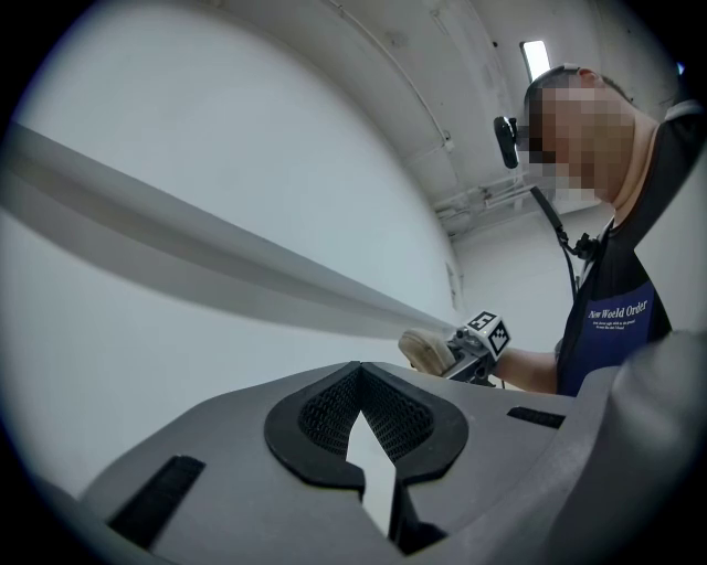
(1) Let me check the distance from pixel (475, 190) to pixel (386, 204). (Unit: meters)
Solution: about 1.705 meters
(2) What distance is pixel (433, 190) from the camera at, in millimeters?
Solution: about 2016 millimeters
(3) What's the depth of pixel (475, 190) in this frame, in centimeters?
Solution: about 171.4 centimeters
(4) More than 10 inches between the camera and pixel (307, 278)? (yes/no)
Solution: yes
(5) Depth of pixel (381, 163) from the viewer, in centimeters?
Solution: about 109.9 centimeters
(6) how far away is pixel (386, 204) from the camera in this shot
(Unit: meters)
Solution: about 0.949 meters
